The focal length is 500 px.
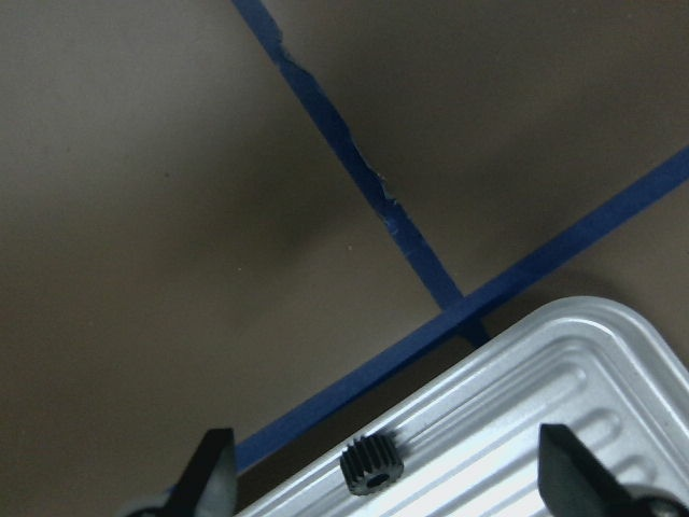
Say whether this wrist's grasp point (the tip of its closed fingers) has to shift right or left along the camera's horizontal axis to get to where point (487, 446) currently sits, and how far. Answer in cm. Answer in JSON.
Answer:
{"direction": "right", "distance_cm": 4.1}

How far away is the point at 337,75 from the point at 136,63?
3.48 inches

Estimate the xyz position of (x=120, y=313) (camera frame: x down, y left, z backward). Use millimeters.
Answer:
(24, 97, -215)

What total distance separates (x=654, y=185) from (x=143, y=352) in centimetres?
21.2

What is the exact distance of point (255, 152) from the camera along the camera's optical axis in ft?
0.68

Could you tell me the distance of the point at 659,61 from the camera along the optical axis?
182 mm

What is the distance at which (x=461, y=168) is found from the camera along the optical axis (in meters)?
0.19

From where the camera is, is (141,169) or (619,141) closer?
(619,141)

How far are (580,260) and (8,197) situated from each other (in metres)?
0.24

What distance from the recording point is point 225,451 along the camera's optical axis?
13.6cm

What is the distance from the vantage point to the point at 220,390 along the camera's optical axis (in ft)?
0.68

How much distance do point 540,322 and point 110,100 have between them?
0.20 m

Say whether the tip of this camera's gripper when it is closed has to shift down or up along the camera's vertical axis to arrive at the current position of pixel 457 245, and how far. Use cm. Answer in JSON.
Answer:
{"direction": "up", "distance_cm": 6.3}

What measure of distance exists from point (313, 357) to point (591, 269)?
11.1 centimetres

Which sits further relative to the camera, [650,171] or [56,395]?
[56,395]

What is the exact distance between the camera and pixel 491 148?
7.55 inches

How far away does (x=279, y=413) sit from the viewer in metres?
0.20

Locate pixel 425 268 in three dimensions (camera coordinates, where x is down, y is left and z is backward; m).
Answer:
(0.004, -0.031, -0.195)

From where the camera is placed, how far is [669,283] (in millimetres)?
182

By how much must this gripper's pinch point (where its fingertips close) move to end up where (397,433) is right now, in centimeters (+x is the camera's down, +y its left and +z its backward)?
(1.0, -0.8, -3.3)

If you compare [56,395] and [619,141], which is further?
[56,395]

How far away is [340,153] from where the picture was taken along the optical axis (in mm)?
201

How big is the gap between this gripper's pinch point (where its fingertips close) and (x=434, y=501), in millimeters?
53

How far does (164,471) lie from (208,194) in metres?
0.12

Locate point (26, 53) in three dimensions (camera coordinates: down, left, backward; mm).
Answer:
(-92, 144, -223)
